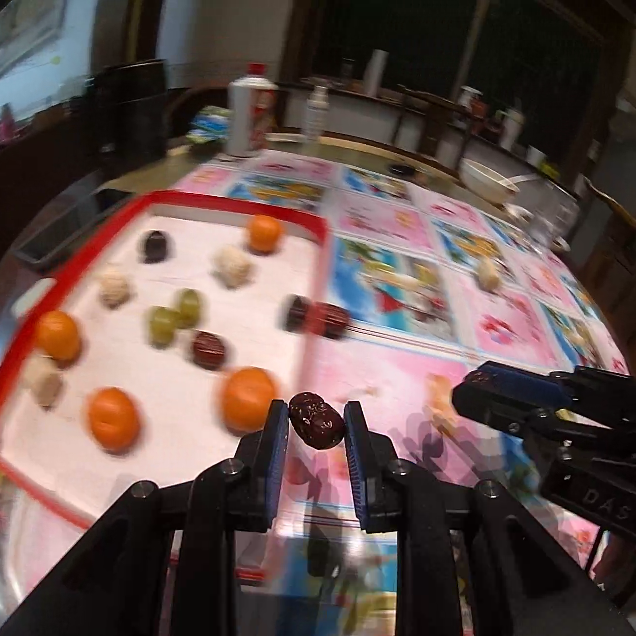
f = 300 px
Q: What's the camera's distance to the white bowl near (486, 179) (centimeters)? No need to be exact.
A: 63 centimeters
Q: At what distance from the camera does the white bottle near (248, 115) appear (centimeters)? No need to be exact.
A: 41 centimeters
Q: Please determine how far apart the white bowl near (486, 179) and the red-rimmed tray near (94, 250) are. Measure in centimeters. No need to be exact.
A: 84 centimeters
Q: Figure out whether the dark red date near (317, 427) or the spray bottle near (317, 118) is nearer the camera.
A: The dark red date
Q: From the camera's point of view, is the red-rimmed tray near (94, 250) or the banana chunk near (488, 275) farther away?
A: The banana chunk
